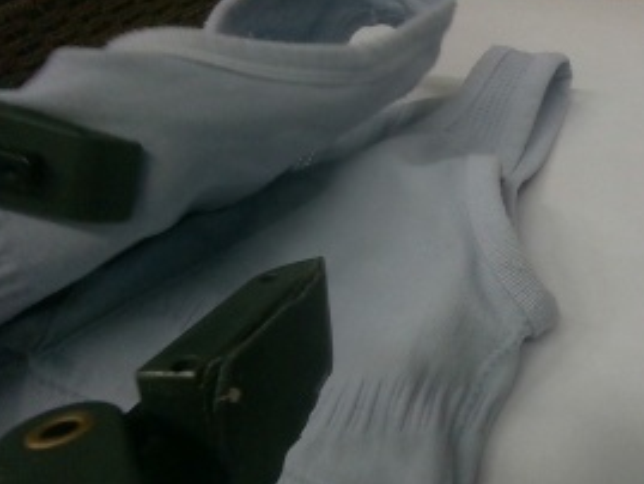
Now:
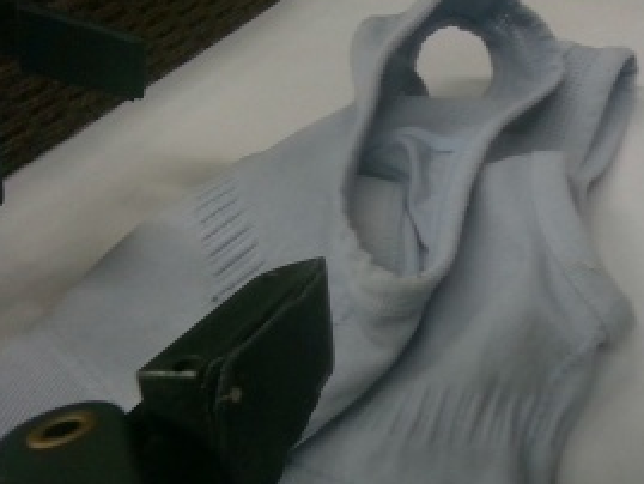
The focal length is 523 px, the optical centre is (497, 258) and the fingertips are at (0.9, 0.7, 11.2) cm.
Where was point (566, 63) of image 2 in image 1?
[502, 67]
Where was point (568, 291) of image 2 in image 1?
[497, 289]
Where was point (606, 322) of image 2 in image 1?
[532, 317]
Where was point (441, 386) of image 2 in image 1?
[375, 378]
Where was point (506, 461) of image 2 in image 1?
[434, 446]
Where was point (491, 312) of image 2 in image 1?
[420, 309]
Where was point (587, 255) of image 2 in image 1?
[517, 255]
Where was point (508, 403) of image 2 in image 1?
[437, 394]
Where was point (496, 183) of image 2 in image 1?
[427, 185]
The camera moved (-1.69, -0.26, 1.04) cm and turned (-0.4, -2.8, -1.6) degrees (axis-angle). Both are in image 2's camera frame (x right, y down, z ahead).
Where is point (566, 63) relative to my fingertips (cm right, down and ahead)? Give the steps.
In image 1: (502, 67)
Lens distortion: small
With the camera's turn undone = (502, 67) rotated by (0.4, 2.8, 1.6) degrees = (533, 63)
Shift in x = 533 − 566 = -33 px
Pixels from centre = 533 − 497 = 36 px
Depth = (focal length × move right − pixels from centre × move ahead) ÷ shift = (523 × (-1.69) − 36 × 1.04) ÷ (-33) = (-883.87 − 37.44) ÷ (-33) = -921.31 ÷ (-33) = 27.9 cm
Right of the camera = (x − centre x) × depth ÷ focal length = (566 − 497) × 27.9 ÷ 523 = 3.7 cm
Down from the camera = (y − centre y) × depth ÷ focal length = (63 − 258) × 27.9 ÷ 523 = -10.4 cm
Offset = (right, down, depth) − fingertips = (3.7, -10.4, 27.9) − (0.9, 0.7, 11.2) = (2.8, -11.1, 16.7) cm
Would closing now pinch that exact spot? no
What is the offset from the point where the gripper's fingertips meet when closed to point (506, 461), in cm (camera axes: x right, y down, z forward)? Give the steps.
In image 1: (434, 446)
Lens distortion: small
With the camera's turn undone = (434, 446) rotated by (0.4, 2.8, 1.6) degrees = (455, 440)
Shift in x = 455 − 506 = -51 px
Pixels from centre = 455 − 497 = -42 px
Depth = (focal length × move right − pixels from centre × move ahead) ÷ shift = (523 × (-1.69) − (-42) × 1.04) ÷ (-51) = (-883.87 − (-43.68)) ÷ (-51) = -840.19 ÷ (-51) = 16.5 cm
Right of the camera = (x − centre x) × depth ÷ focal length = (506 − 497) × 16.5 ÷ 523 = 0.3 cm
Down from the camera = (y − centre y) × depth ÷ focal length = (461 − 258) × 16.5 ÷ 523 = 6.4 cm
Offset = (right, down, depth) − fingertips = (0.3, 6.4, 16.5) − (0.9, 0.7, 11.2) = (-0.6, 5.7, 5.3) cm
Would closing now pinch that exact spot? no
